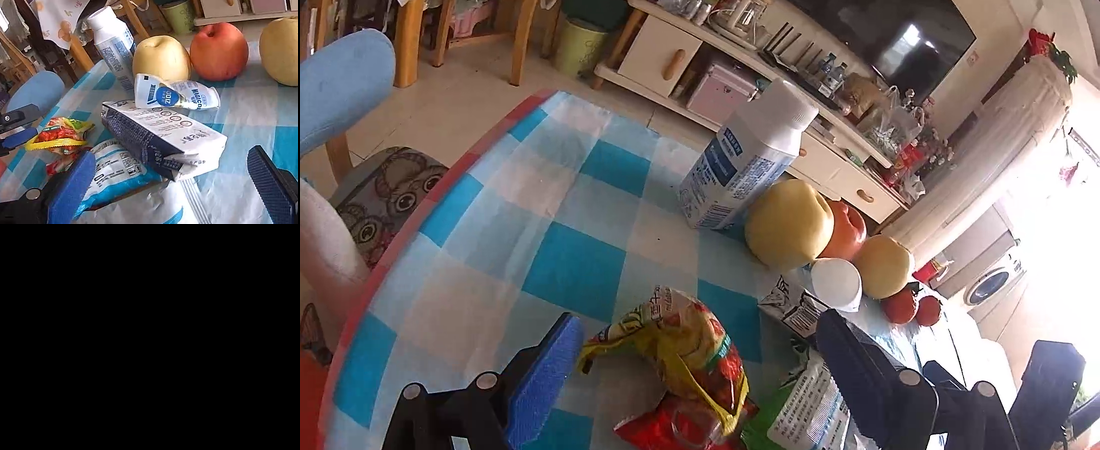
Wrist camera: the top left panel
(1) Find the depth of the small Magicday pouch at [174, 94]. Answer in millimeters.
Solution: 204 millimeters
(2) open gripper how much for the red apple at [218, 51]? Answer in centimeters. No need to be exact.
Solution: 7 centimeters
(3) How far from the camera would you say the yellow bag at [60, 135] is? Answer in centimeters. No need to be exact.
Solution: 23 centimeters
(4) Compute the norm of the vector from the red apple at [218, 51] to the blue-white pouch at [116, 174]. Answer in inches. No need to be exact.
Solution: 7 inches
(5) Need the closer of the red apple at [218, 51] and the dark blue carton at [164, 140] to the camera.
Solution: The dark blue carton
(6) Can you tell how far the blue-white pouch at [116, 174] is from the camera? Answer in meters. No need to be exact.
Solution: 0.17 meters
